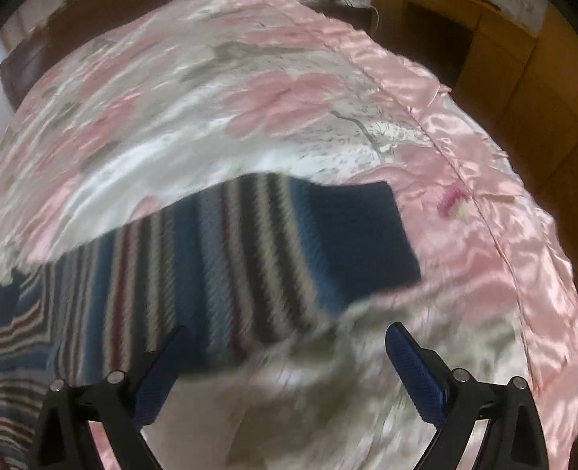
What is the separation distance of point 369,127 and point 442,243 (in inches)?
5.69

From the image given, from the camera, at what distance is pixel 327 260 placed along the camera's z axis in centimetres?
17.1

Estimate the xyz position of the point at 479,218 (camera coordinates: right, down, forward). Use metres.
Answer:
(0.181, -0.020, 0.180)

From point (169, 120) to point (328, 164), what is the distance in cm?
22.7

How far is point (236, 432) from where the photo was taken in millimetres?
123

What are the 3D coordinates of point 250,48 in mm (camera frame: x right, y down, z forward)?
(-72, -367, 368)

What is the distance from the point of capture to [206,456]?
0.113 meters

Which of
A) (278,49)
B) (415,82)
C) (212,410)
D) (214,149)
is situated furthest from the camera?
(278,49)

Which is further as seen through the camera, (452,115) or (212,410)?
(452,115)

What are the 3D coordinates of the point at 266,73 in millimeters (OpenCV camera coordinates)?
(-34, -248, 312)

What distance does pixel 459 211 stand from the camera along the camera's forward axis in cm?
18.5

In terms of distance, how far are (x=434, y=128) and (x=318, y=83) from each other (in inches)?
6.49

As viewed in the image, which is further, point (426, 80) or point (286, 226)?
point (426, 80)

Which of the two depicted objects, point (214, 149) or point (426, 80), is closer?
point (214, 149)

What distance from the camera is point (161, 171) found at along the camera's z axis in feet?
0.775

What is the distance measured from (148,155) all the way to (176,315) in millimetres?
203

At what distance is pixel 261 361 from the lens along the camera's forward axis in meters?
0.143

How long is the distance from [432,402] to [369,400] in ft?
0.284

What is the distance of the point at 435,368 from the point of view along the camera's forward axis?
6.7cm

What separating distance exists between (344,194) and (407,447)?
0.671 feet

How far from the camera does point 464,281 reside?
0.155m

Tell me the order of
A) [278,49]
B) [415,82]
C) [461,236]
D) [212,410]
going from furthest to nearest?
[278,49], [415,82], [461,236], [212,410]

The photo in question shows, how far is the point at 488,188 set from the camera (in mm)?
193
